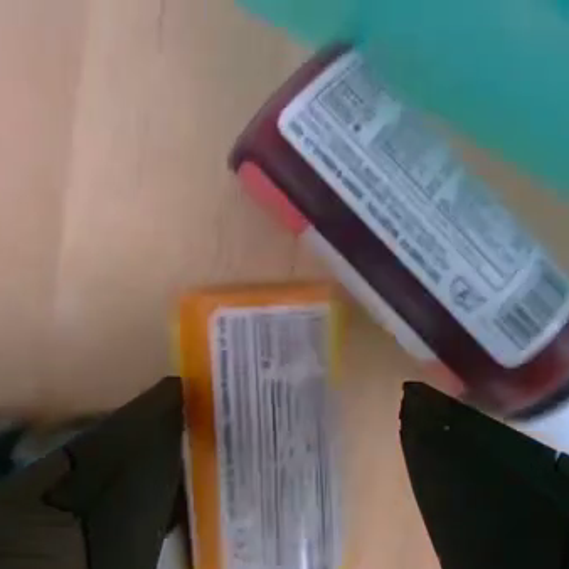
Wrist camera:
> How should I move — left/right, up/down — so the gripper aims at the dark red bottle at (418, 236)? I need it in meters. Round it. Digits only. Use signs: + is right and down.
(0.02, -0.03)
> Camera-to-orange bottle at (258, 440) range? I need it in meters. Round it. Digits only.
0.10
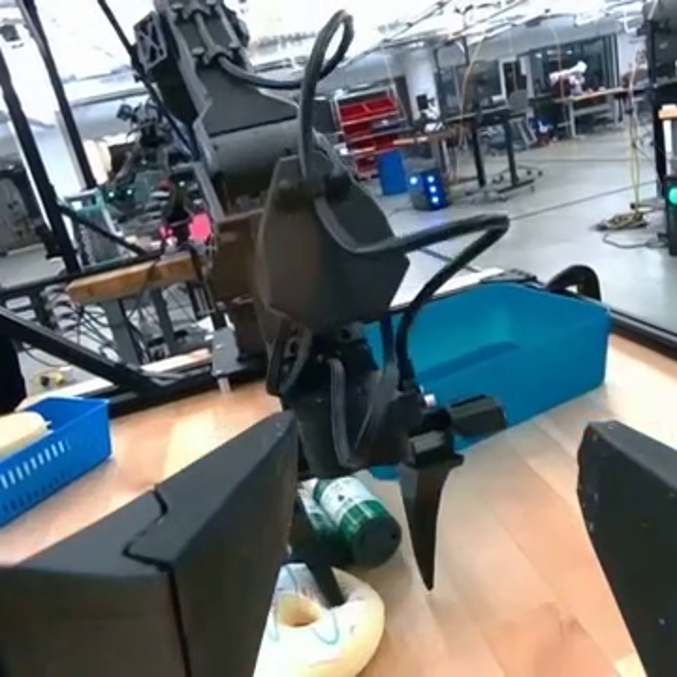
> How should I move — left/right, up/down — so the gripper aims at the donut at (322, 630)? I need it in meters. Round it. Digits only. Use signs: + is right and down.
(-0.04, 0.19)
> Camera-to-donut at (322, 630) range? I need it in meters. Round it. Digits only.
0.30
